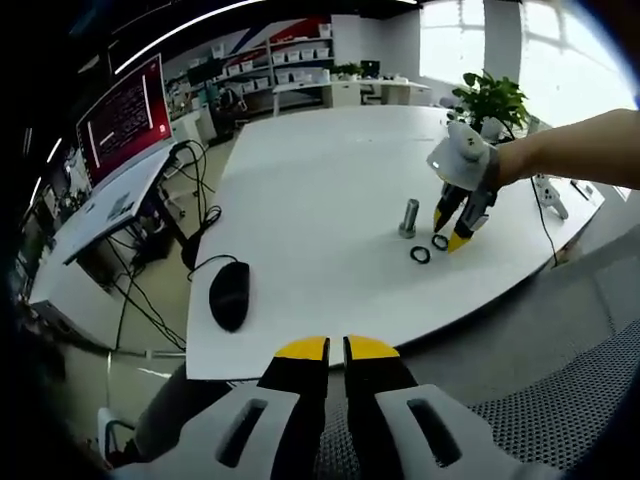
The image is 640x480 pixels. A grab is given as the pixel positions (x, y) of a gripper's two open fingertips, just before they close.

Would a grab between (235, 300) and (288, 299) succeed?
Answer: No

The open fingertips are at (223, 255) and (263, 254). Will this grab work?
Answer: No

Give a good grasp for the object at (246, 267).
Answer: [[207, 311], [254, 312]]

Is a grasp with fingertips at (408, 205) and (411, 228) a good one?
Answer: Yes

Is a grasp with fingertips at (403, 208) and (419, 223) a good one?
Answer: Yes

